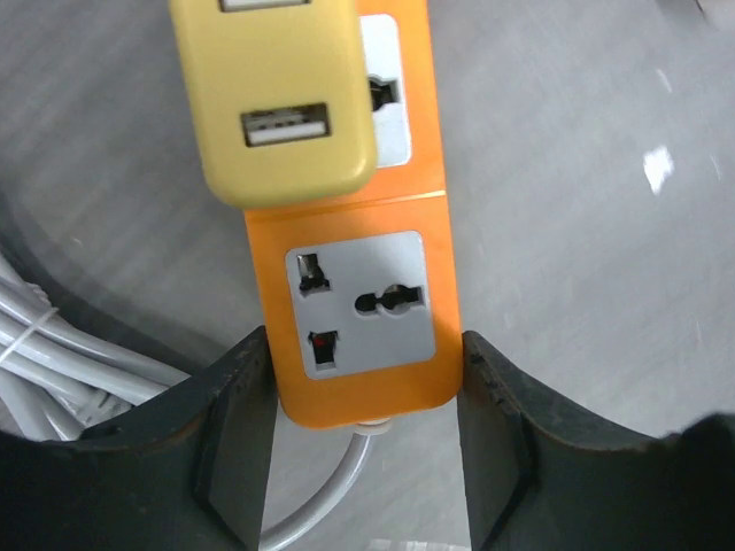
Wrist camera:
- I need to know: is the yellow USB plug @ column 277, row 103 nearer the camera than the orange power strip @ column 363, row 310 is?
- Yes
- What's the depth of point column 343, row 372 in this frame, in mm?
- 120 mm
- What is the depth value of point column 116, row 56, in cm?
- 14.4 cm
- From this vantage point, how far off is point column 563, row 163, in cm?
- 15.7 cm
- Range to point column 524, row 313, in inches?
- 6.9 in
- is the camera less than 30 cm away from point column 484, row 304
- Yes
